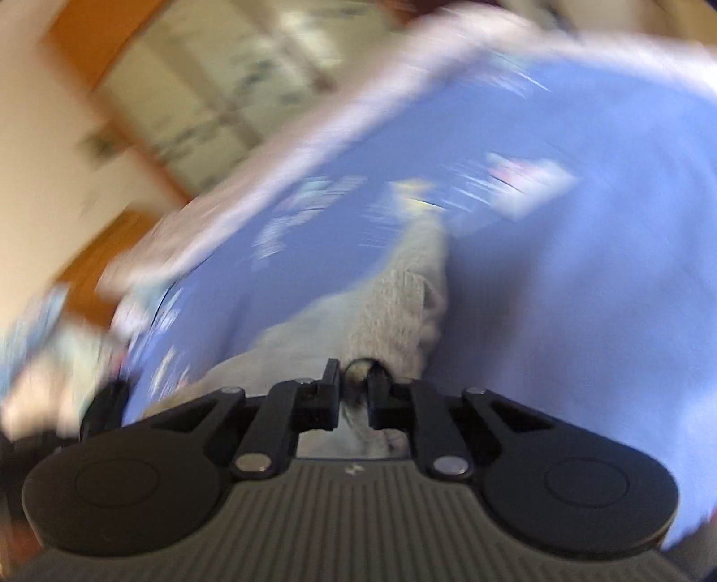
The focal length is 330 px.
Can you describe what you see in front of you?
I see my black gripper in front of a crumpled grey cloth-like item on a blue printed sheet, with a wood-framed panelled unit in the blurry background.
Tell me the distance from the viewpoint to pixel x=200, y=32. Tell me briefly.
I'd estimate 148.8cm.
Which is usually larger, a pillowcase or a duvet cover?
A duvet cover
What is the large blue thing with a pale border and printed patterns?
A bedsheet
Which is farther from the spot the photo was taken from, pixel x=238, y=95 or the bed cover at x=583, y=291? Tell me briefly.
Farther: pixel x=238, y=95
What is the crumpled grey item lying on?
The blue printed sheet
